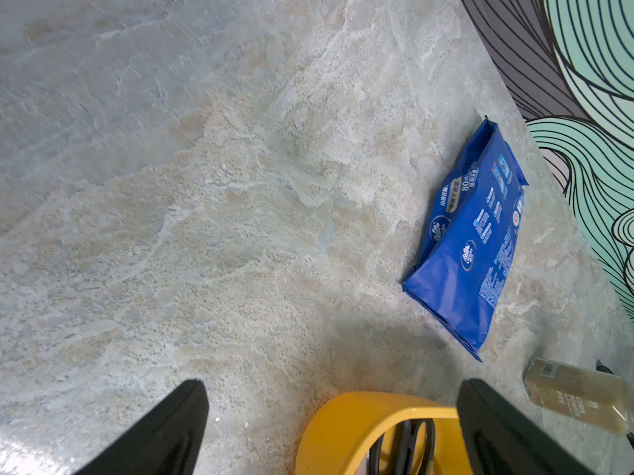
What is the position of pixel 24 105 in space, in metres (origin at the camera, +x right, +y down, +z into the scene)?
(-0.143, -0.061, 0.141)

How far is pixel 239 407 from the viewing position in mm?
169

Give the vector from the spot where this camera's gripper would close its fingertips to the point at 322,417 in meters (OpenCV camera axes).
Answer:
(-0.002, 0.060, 0.081)

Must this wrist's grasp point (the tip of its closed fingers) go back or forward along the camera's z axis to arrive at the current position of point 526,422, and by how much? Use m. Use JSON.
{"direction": "back", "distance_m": 0.026}

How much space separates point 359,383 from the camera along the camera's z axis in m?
0.210

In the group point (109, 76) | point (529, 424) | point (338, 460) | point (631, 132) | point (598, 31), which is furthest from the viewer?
point (631, 132)

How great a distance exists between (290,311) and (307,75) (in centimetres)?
17.4

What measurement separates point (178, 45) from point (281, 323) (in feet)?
0.595

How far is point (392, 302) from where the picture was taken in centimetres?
23.3

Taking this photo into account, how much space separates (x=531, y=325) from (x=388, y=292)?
25.8 centimetres

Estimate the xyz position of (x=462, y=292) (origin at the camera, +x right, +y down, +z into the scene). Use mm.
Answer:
(137, 48, 241)

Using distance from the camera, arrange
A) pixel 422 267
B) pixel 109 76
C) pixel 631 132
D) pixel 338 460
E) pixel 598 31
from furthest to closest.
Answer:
pixel 631 132, pixel 598 31, pixel 422 267, pixel 109 76, pixel 338 460

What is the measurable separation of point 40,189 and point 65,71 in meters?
0.060

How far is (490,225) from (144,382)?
297 mm

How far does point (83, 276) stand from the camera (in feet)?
0.471

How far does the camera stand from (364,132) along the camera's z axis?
239 millimetres

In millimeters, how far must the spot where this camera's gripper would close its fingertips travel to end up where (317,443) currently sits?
91

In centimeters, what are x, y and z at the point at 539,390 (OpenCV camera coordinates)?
(26.9, 17.3, 30.2)

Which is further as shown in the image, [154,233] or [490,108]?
[490,108]

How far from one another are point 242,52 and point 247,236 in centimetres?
12.3

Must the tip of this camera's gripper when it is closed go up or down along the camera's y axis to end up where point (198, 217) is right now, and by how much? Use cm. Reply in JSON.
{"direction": "up", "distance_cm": 6.4}

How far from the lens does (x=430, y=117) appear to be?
0.283 metres

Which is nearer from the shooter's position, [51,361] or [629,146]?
[51,361]

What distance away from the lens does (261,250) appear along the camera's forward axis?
0.186m

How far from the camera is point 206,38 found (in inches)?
7.24

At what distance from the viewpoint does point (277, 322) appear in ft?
0.608

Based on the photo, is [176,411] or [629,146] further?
[629,146]
